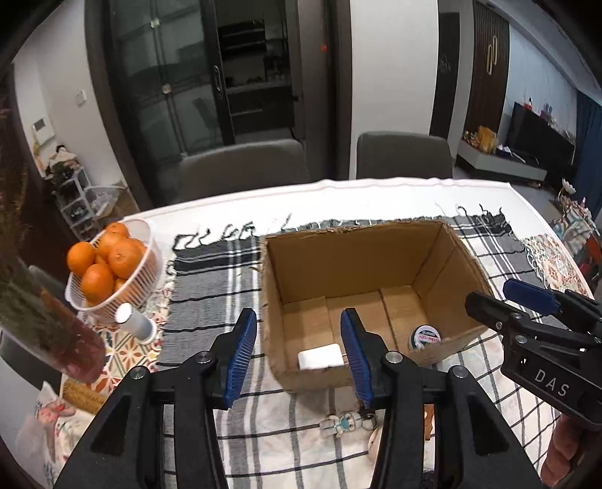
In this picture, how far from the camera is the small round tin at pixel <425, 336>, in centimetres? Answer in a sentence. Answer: The camera sees the small round tin at pixel <425, 336> at a depth of 27.2 cm.
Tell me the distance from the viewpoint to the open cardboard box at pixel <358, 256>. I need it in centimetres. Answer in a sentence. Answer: In camera coordinates, the open cardboard box at pixel <358, 256> has a depth of 28.3 cm.
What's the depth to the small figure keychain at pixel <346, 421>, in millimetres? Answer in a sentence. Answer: From where the picture was taken, the small figure keychain at pixel <346, 421> is about 217 mm away.
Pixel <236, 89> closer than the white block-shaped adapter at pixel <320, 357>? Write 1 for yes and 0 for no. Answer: 0
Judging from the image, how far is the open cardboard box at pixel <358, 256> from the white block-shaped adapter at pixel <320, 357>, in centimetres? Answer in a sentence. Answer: Between the open cardboard box at pixel <358, 256> and the white block-shaped adapter at pixel <320, 357>, the distance is 13.3 cm.
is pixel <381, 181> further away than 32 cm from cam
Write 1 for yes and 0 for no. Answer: 1
